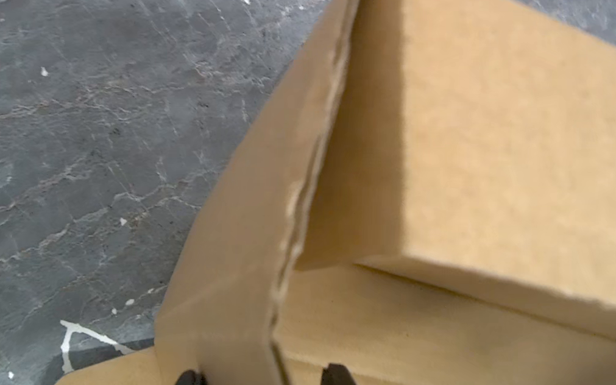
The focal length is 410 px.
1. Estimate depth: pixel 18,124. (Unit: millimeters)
176 mm.
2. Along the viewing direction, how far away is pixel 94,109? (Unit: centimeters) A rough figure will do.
19 cm.
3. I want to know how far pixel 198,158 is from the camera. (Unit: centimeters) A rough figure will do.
21 cm.
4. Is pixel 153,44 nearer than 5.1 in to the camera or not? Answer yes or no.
No.
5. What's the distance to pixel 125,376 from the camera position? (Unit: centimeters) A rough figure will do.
17 cm.
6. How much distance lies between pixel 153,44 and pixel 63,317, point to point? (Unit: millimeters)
133 mm.
